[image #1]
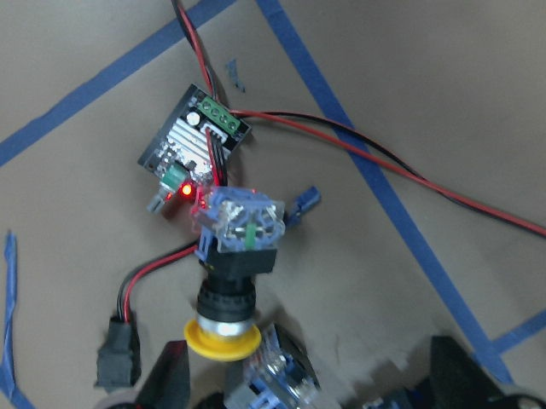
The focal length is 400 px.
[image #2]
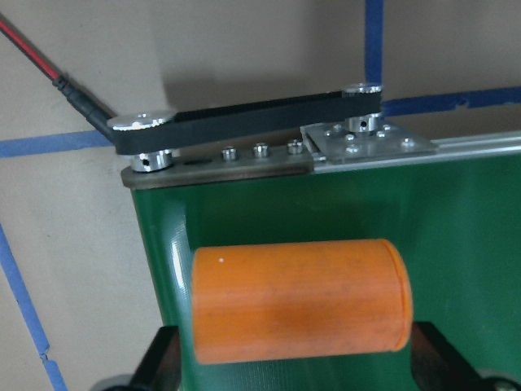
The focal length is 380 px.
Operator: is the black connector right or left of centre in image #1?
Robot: left
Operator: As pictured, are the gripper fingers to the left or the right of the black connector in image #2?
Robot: right
